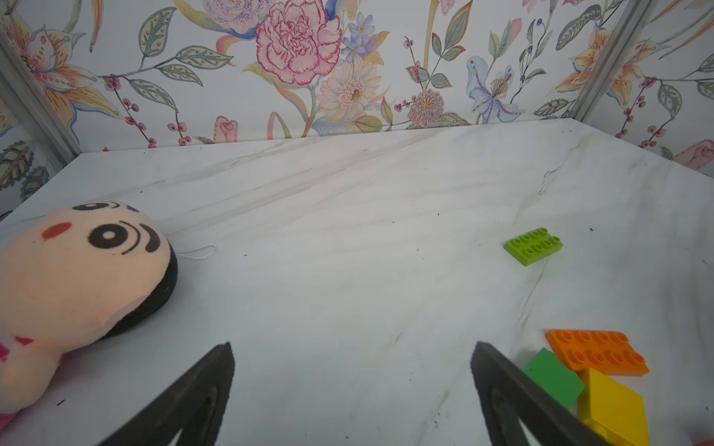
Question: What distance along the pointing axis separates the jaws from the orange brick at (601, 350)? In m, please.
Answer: I'd say 0.078 metres.

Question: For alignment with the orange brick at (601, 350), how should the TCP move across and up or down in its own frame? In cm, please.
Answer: Move the gripper 20.8 centimetres to the right and 10.1 centimetres down.

